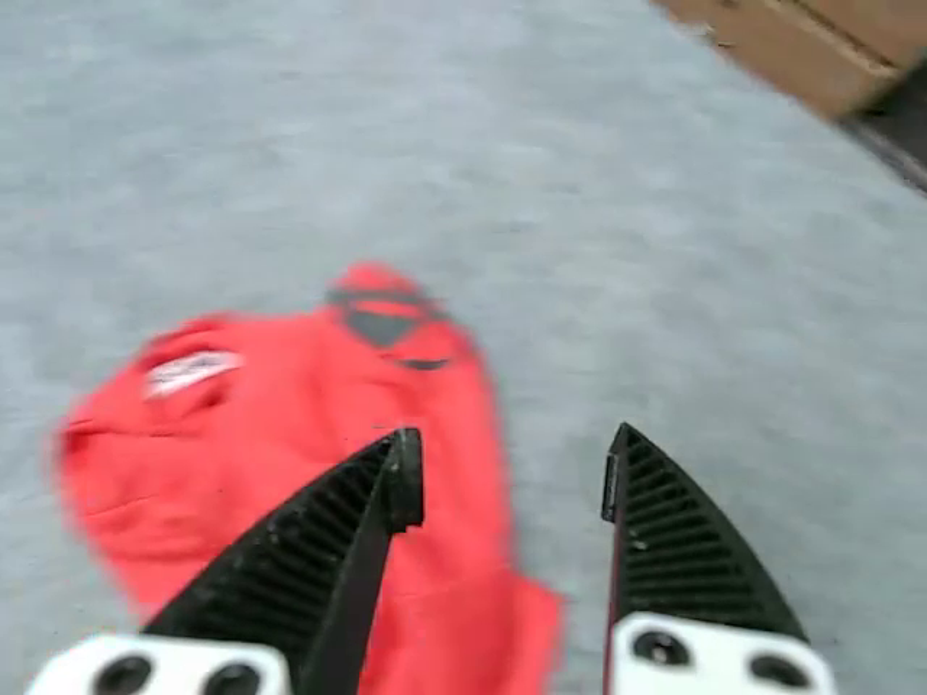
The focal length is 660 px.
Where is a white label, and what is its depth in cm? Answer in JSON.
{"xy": [168, 377], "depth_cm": 28.3}
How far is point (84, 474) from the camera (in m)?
0.273
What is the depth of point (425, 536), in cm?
27.8
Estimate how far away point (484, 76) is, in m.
0.368
